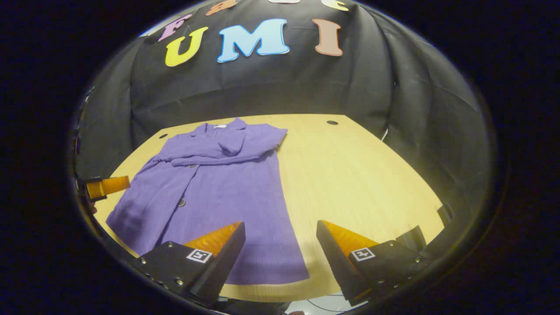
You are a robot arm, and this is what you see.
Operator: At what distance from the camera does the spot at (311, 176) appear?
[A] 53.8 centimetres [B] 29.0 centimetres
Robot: [B]
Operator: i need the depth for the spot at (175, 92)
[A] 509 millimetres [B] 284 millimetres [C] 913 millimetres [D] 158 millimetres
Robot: [A]
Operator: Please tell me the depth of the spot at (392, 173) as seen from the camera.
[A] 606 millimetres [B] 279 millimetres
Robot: [B]
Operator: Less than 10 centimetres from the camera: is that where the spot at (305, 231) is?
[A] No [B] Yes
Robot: [A]
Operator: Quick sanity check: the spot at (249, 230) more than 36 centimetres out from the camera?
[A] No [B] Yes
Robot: [A]
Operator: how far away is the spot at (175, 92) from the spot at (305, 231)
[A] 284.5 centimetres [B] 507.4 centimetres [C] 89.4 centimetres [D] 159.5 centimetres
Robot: [C]
